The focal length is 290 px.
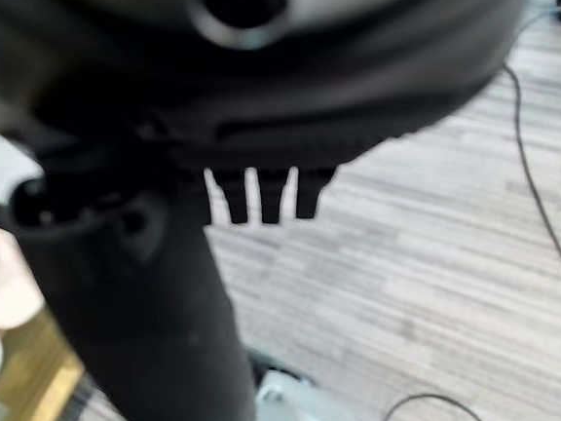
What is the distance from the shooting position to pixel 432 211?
596mm

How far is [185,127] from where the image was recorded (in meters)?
0.06

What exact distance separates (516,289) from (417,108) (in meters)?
0.61

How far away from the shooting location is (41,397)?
0.43 meters

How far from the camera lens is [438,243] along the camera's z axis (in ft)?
1.86

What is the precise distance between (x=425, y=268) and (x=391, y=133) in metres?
0.55

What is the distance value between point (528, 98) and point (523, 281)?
0.42 m

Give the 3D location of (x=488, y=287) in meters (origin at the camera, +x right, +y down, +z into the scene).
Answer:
(0.358, 0.133, 0.522)

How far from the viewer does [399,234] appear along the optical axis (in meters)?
0.58

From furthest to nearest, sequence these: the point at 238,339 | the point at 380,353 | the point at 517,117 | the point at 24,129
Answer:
the point at 517,117
the point at 380,353
the point at 238,339
the point at 24,129

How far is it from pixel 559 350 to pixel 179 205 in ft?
2.11

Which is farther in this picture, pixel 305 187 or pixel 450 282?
pixel 450 282

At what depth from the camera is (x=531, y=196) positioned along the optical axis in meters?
0.58

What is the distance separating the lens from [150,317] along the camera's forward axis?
2.99 inches

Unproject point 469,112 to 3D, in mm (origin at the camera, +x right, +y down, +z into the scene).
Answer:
(419, -216, 686)

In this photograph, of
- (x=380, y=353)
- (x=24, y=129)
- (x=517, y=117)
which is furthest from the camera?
(x=517, y=117)

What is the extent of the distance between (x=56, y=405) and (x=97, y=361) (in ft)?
1.76

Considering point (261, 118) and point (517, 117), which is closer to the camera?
point (261, 118)

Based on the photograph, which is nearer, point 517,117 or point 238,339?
point 238,339

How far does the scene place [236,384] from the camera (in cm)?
10.7

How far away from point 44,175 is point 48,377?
567 millimetres

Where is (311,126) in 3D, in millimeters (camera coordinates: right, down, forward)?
(6, -18, 63)

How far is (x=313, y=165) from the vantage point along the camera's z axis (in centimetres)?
7.8
